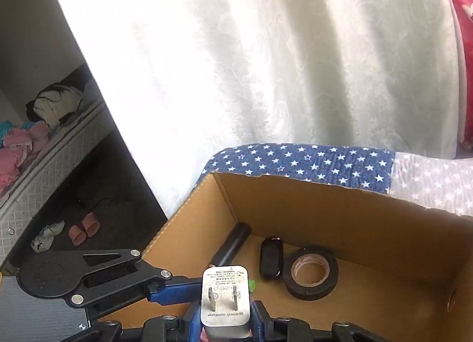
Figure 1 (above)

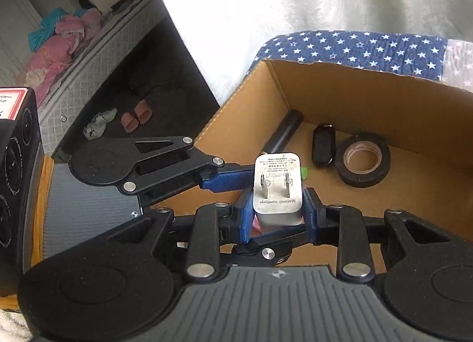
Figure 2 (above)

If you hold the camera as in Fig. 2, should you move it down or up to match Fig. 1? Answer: Up.
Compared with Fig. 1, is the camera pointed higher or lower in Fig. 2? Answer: Lower.
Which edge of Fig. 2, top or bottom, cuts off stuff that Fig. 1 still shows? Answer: Top.
